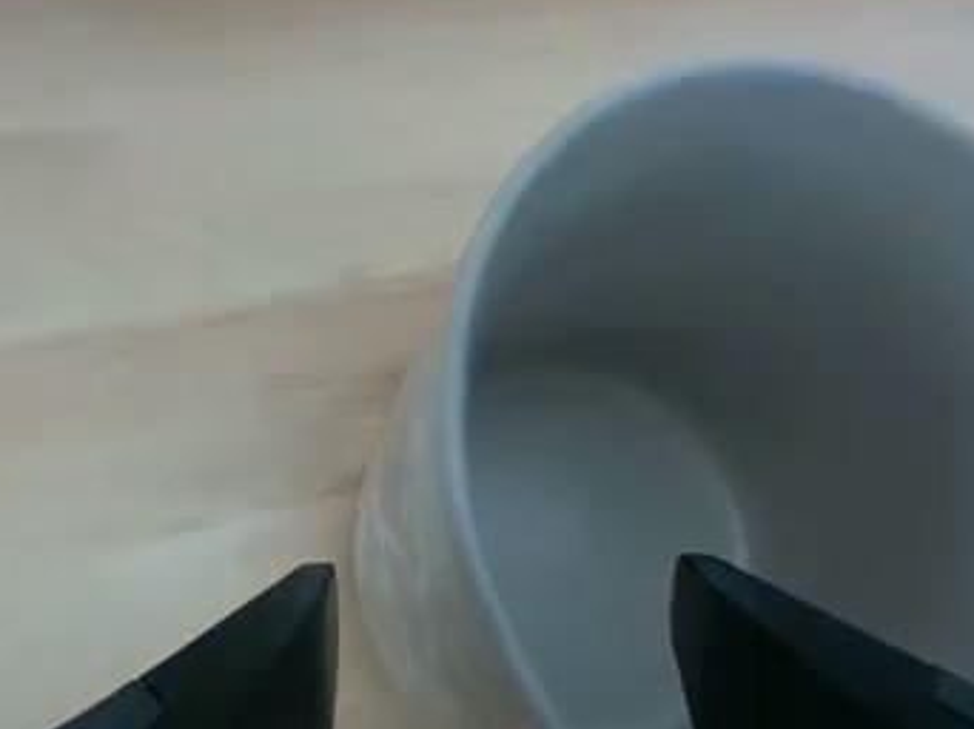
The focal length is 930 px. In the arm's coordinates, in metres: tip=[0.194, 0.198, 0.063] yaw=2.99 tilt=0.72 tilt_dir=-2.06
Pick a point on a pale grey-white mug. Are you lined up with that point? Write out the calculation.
Pale grey-white mug: pixel (807, 459)
Going straight down, the gripper lands at: (381, 651)
Gap right in the picture ≈ 0.080 m
Gap up in the picture ≈ 0.035 m
Picture right, in the arm's axes = (cos(yaw), sin(yaw)) = (cos(2.99), sin(2.99)) = (-0.989, 0.151)
Picture up, in the arm's axes = (-sin(yaw), cos(yaw)) = (-0.151, -0.989)
Move = gap right × picture right + gap up × picture up = 0.080 × (-0.989, 0.151) + 0.035 × (-0.151, -0.989) = (-0.084, -0.023) m
New position = tip + move = (0.194, 0.198) + (-0.084, -0.023) = (0.110, 0.175) m
Distance to move = √((-0.084)² + (-0.023)²) = 0.087 m
Lined up (within 0.02 m)? 0.087 ≥ 0.02, so no
